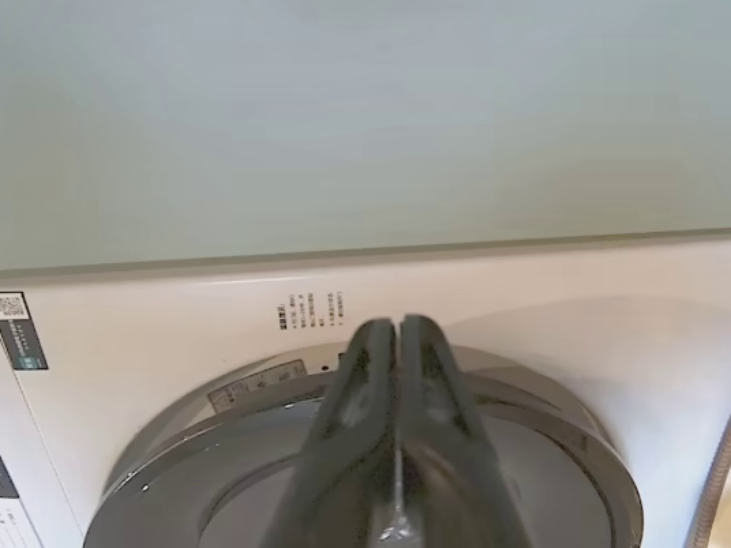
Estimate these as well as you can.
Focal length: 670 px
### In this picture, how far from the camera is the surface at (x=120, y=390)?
476mm.

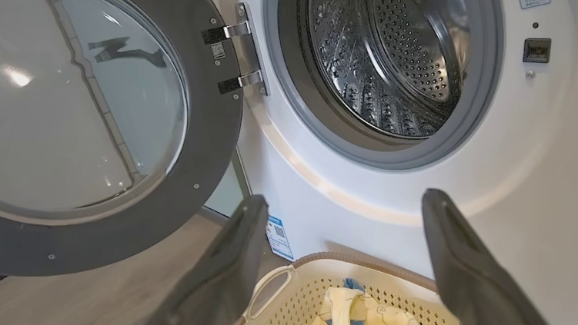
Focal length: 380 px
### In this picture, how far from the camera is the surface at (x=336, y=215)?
600mm.

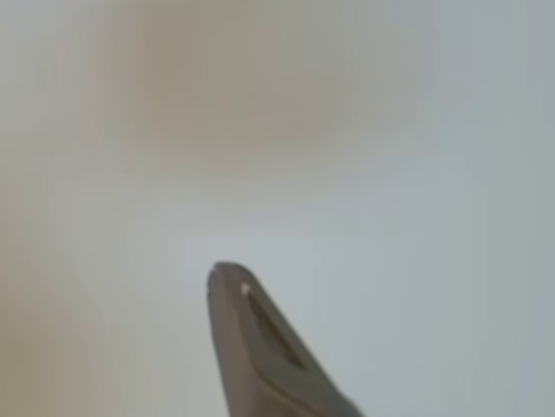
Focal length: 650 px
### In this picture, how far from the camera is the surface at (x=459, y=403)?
391mm.

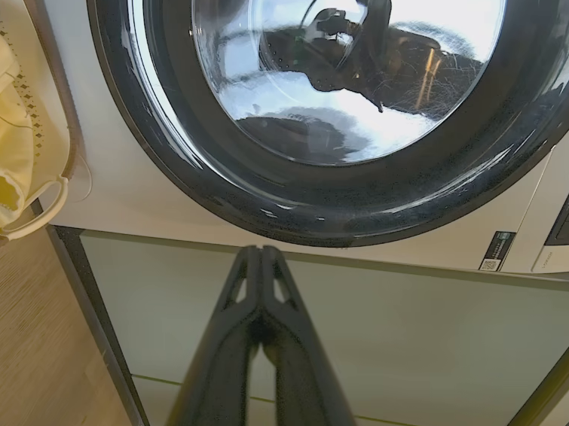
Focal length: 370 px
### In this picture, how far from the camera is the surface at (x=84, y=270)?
649mm.

